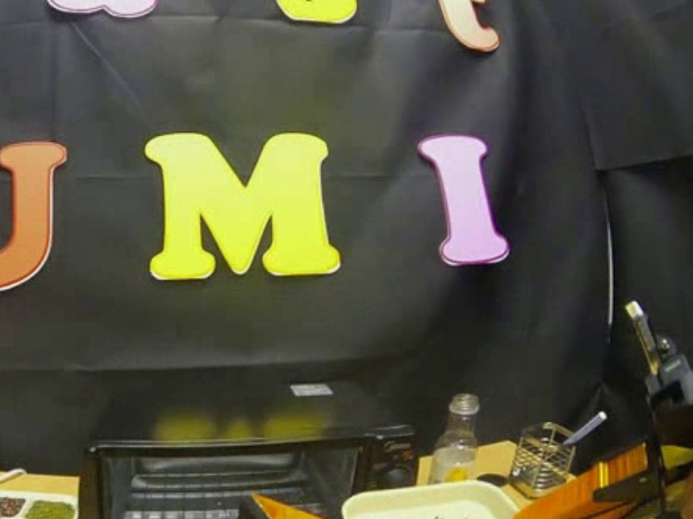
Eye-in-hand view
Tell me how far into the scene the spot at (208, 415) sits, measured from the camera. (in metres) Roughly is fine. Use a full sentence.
Relative to the camera, the spot at (208, 415) sits at a depth of 0.50 metres.

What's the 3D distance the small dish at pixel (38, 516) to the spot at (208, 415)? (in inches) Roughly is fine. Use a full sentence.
The 3D distance between the small dish at pixel (38, 516) and the spot at (208, 415) comes to 11 inches.

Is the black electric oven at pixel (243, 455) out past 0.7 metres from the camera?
no

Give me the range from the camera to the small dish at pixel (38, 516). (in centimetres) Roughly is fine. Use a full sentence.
The small dish at pixel (38, 516) has a depth from the camera of 45 centimetres.

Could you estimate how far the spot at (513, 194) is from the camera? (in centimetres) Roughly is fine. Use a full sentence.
Relative to the camera, the spot at (513, 194) sits at a depth of 105 centimetres.

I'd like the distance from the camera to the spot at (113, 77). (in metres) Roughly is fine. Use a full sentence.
The spot at (113, 77) has a depth from the camera of 0.77 metres.

